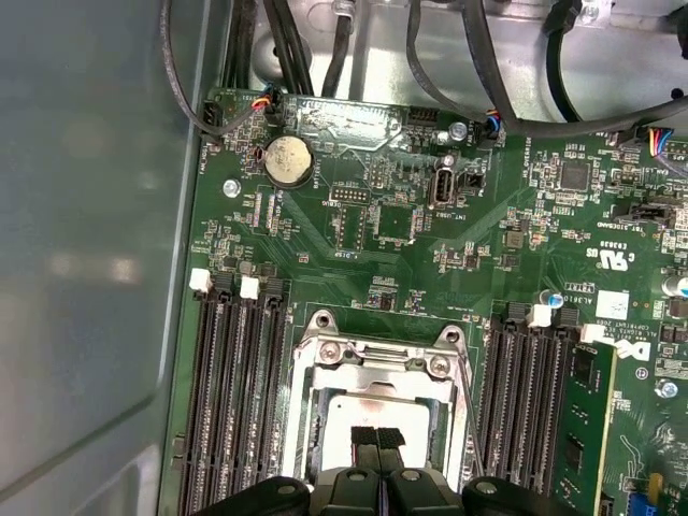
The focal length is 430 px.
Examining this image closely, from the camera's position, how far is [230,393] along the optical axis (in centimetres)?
18.3

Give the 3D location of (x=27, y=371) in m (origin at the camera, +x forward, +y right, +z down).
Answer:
(0.104, -0.078, 0.026)

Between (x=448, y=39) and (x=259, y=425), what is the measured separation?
19.4cm

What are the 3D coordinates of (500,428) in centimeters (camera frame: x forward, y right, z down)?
(17.9, 6.7, 6.9)

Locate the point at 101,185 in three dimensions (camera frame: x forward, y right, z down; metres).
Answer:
(0.125, -0.071, -0.023)

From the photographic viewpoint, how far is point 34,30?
0.306ft

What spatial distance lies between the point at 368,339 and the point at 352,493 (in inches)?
3.31

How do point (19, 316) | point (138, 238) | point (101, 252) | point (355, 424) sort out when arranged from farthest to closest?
point (355, 424) > point (138, 238) > point (101, 252) > point (19, 316)

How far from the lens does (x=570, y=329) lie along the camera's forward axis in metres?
0.17

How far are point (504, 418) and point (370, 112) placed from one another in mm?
143

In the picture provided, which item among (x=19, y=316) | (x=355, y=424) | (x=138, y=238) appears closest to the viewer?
(x=19, y=316)

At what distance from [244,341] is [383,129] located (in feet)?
0.36

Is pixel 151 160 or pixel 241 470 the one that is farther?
pixel 241 470

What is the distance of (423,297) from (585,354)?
66 millimetres

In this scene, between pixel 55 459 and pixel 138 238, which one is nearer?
pixel 55 459

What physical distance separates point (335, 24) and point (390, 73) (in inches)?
1.44

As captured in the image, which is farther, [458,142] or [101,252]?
[458,142]

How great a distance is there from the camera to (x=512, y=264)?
0.595 ft

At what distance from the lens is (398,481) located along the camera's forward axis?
107 mm

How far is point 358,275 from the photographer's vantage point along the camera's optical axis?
184 mm

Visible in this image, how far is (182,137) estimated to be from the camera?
174mm

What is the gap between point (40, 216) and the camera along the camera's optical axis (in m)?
0.10

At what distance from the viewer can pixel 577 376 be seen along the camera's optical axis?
0.547ft
